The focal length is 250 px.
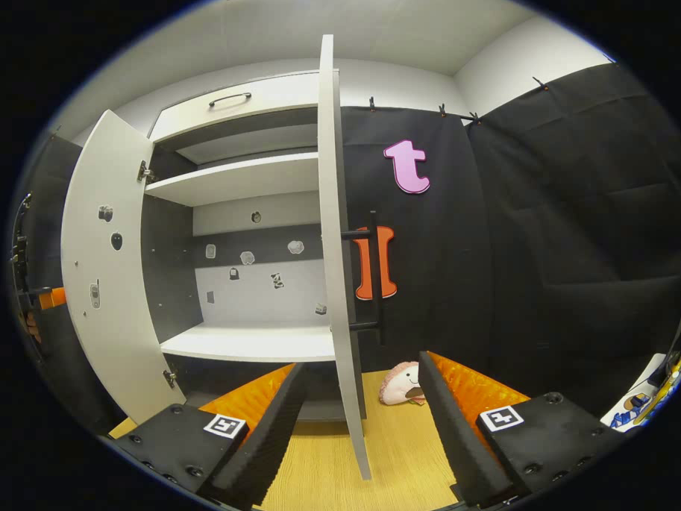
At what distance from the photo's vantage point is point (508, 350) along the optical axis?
384 mm

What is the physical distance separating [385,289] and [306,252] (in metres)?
0.176

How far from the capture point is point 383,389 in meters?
0.336

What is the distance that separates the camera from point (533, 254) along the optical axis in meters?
0.337

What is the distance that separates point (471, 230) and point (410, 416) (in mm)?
415

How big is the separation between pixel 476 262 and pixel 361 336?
0.297 metres

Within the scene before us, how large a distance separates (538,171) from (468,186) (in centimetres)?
16.5

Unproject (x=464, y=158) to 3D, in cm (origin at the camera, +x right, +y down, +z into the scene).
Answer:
(26.8, -24.7, 43.6)

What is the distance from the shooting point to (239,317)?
1.270 feet

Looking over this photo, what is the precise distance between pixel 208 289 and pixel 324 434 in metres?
0.342

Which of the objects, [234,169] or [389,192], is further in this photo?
[389,192]

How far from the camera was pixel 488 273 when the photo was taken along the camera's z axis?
0.435 meters

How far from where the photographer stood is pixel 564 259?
0.274 m

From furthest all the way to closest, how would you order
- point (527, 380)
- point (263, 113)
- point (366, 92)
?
point (366, 92), point (527, 380), point (263, 113)

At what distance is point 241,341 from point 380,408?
254 mm

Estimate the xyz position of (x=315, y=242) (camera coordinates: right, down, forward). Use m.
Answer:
(-0.040, -0.023, 0.387)

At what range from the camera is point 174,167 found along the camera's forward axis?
28.2 cm

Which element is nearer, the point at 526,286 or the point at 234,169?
the point at 234,169

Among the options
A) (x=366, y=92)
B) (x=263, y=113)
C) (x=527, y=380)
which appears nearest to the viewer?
(x=263, y=113)

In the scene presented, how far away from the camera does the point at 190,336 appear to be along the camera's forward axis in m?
0.292

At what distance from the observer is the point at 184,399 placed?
0.229 meters

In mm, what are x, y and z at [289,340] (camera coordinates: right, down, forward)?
(-70, 129, 298)
